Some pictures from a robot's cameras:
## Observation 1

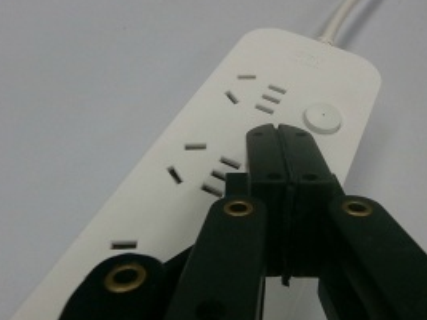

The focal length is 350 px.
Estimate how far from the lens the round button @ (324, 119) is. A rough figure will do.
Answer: 13 cm
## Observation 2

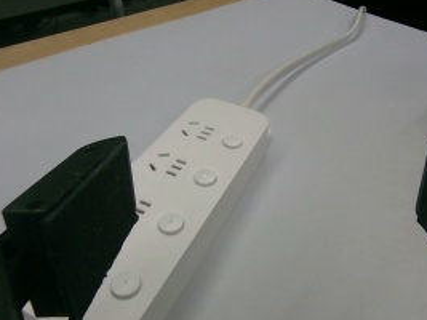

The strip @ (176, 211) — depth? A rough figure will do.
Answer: 21 cm
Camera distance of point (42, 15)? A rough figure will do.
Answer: 171 cm
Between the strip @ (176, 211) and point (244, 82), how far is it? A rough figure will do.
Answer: 22 cm
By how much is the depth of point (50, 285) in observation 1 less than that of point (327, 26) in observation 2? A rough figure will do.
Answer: 41 cm
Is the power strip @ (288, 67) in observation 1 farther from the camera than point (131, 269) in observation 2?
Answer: no
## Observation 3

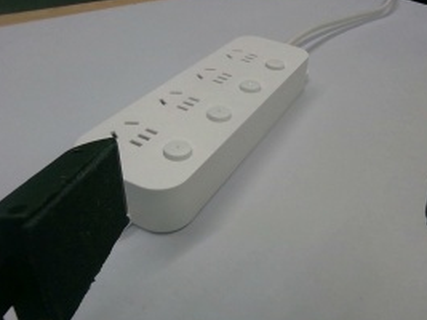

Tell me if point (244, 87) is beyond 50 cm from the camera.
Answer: no
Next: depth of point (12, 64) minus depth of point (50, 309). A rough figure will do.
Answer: 27 cm
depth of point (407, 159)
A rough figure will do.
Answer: 23 cm
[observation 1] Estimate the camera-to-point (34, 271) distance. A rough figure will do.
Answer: 14 cm
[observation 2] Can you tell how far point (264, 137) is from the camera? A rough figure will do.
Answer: 27 cm
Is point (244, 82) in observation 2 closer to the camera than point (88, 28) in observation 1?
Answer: no
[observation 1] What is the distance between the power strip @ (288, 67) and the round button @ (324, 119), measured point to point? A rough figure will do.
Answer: 3 cm
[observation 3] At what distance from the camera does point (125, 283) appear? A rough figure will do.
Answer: 16 cm
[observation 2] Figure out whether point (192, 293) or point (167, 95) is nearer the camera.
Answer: point (192, 293)
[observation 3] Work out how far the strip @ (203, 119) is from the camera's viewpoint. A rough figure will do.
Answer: 21 cm
